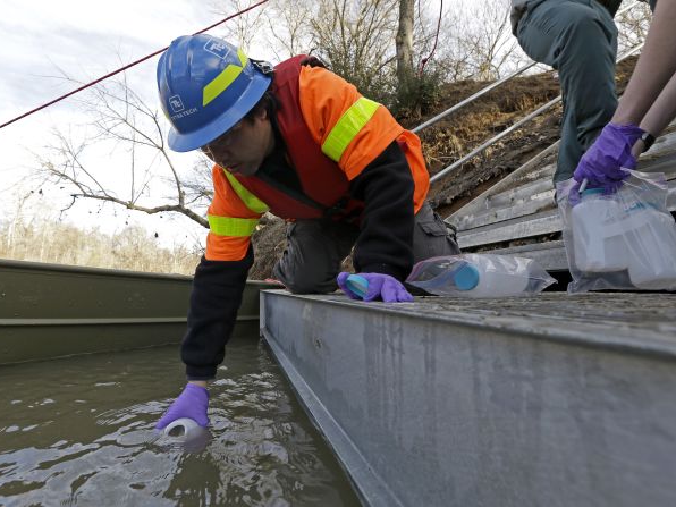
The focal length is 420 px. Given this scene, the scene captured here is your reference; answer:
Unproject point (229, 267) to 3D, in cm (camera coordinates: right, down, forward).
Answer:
(-43, 5, 170)

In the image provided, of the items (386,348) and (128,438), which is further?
(128,438)

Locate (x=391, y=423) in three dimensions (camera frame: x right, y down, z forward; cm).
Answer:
(11, 34, 84)

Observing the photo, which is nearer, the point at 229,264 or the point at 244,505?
the point at 244,505

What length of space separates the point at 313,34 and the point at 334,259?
9760 millimetres

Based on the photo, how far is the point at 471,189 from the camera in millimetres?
4812

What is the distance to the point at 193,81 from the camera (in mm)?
1427

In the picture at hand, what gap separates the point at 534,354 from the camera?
1.42ft

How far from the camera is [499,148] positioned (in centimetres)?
539

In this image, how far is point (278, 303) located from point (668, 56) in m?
2.09

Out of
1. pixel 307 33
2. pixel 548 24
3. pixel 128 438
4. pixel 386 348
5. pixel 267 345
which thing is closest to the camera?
pixel 386 348

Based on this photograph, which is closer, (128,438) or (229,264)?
(128,438)

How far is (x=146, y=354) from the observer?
280cm

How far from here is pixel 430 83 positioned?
24.9 ft

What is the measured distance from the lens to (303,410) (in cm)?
160

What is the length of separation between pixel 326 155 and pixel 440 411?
1185 mm

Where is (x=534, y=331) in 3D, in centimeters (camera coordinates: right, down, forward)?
(19, 8, 41)

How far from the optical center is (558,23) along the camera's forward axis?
206 cm

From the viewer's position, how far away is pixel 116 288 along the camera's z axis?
294 cm

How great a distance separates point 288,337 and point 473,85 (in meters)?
8.21

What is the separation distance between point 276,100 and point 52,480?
1.32 metres

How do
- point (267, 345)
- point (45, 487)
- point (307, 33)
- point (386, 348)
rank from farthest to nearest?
point (307, 33), point (267, 345), point (45, 487), point (386, 348)

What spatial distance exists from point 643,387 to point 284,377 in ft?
6.41
